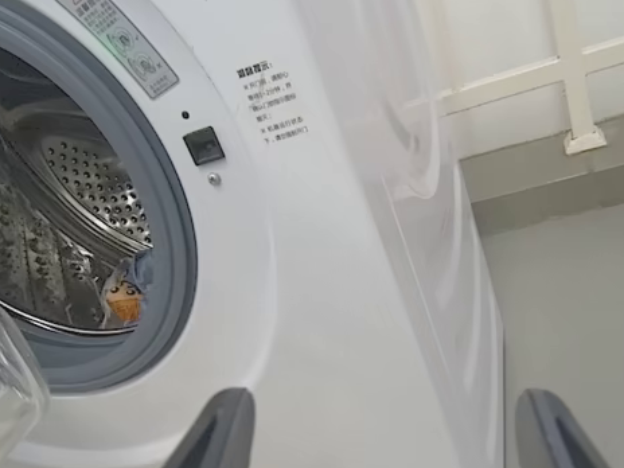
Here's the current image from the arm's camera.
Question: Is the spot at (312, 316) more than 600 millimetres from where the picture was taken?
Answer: Nope.

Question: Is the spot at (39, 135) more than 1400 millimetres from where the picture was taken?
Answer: Nope.

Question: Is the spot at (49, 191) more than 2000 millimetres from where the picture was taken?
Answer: Nope.

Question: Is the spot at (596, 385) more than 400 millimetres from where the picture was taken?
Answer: Yep.

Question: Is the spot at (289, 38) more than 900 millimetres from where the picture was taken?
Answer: Nope.

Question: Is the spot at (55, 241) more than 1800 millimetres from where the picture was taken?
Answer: Nope.

